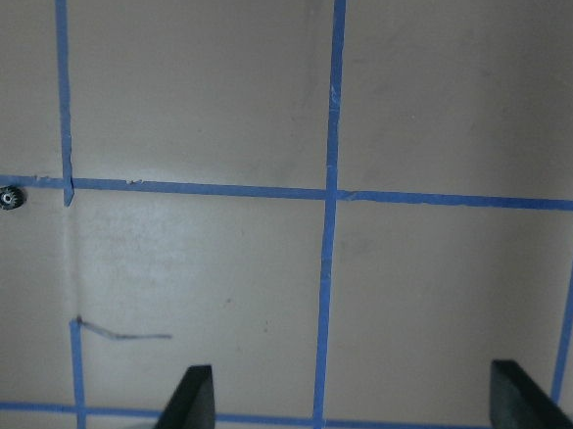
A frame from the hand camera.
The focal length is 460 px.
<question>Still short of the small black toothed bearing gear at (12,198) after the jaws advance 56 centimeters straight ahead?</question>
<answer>No</answer>
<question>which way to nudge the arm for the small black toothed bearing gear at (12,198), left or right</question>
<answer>Left for the small black toothed bearing gear at (12,198).</answer>
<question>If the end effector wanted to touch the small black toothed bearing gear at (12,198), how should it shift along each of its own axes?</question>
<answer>In the end effector's frame, the offset from the fingertips to the small black toothed bearing gear at (12,198) is 29.4 centimeters to the left, 3.8 centimeters up and 26.6 centimeters forward.</answer>
